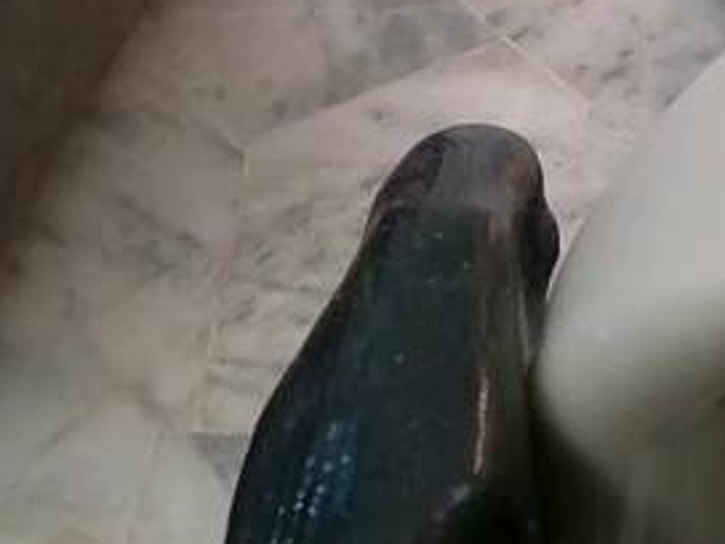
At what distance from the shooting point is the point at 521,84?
113.5cm

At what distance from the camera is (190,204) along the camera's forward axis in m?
1.086

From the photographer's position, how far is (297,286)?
3.284 feet

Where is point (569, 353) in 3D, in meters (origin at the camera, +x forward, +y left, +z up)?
(0.064, -0.012, -0.005)

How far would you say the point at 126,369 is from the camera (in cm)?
97.1

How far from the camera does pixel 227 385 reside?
3.101ft

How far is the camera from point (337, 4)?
1.262 metres

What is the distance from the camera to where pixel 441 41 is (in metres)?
1.197

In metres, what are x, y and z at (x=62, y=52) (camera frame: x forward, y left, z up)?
(0.970, 0.256, 0.192)

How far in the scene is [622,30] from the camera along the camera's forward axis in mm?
1170

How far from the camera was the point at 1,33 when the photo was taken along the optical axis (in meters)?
0.872
